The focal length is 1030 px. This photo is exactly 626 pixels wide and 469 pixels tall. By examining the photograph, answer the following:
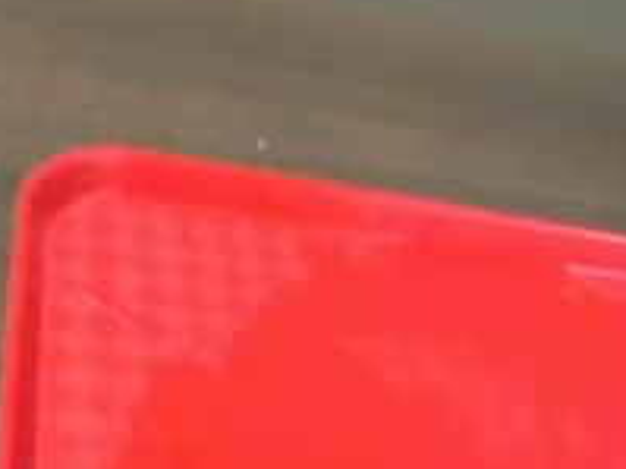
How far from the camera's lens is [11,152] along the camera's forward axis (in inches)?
16.62

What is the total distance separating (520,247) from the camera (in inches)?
19.30

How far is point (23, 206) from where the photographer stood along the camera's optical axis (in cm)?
37.7

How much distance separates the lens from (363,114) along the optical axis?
54.9 centimetres

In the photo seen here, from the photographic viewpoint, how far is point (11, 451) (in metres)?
0.30

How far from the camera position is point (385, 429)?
1.229 ft

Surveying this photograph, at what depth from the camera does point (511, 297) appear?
18.29 inches

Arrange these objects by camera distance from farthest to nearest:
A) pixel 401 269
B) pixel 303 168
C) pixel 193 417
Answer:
pixel 303 168
pixel 401 269
pixel 193 417

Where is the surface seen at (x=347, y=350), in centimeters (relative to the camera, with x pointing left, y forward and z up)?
(-1.3, 40.0, -4.4)

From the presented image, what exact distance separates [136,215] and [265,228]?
0.06 m

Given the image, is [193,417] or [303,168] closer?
[193,417]

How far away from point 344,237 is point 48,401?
0.17 m

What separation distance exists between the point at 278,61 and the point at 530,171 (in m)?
0.15

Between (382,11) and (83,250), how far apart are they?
33.5cm

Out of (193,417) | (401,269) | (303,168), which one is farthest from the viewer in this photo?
(303,168)

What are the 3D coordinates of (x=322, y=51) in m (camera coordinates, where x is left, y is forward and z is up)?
(-0.005, 0.588, 0.107)

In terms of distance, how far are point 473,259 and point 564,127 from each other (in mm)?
179

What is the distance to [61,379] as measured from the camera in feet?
1.12

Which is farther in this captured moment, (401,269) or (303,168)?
(303,168)

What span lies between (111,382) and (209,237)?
93mm

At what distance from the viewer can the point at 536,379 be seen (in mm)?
426

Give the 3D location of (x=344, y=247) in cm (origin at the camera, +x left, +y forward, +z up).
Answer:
(-1.3, 45.0, -0.5)
